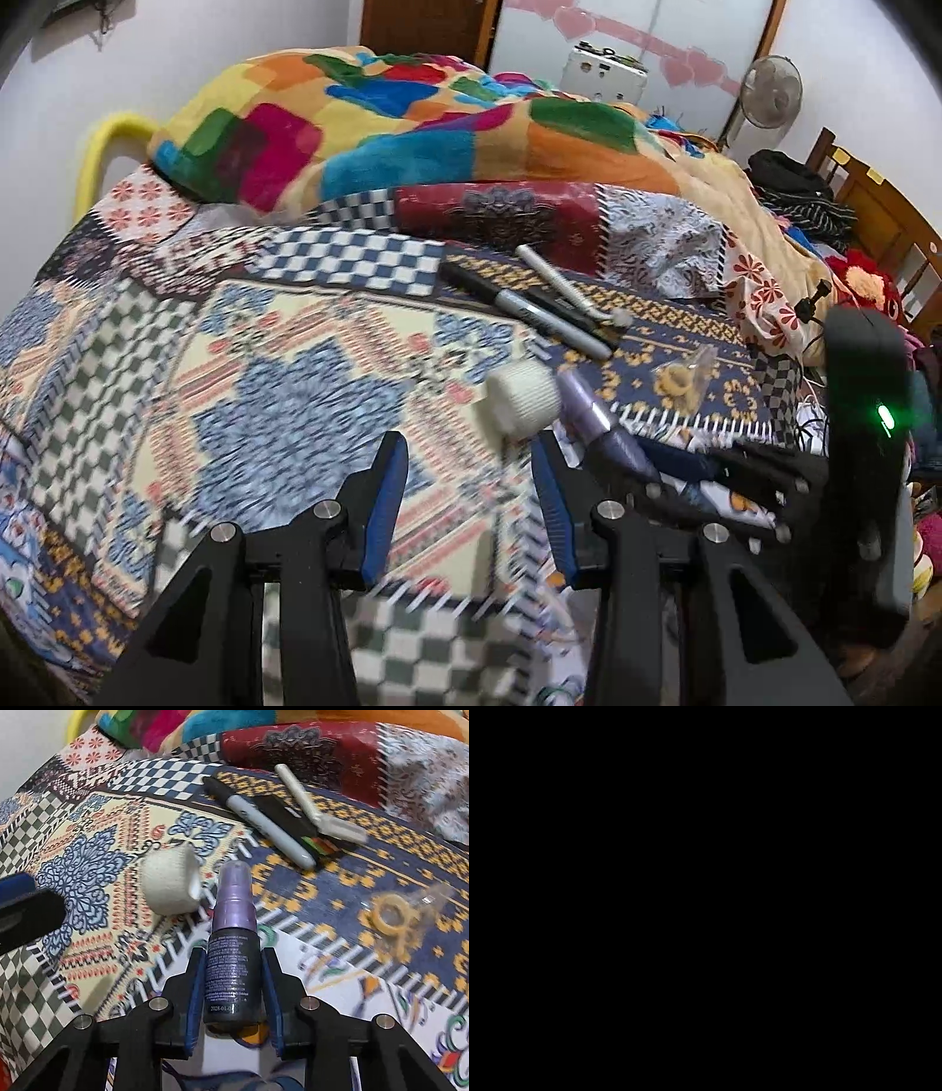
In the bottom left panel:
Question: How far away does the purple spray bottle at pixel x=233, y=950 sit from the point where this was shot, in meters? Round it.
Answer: 0.11 m.

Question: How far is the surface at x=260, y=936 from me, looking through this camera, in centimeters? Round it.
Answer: 14 cm.

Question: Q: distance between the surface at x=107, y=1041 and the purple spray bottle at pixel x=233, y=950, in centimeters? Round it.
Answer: 6 cm.

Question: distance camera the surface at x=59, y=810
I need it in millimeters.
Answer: 277 mm.

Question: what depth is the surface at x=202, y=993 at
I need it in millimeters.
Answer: 94 mm.

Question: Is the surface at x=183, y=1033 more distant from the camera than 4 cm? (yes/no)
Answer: Yes.

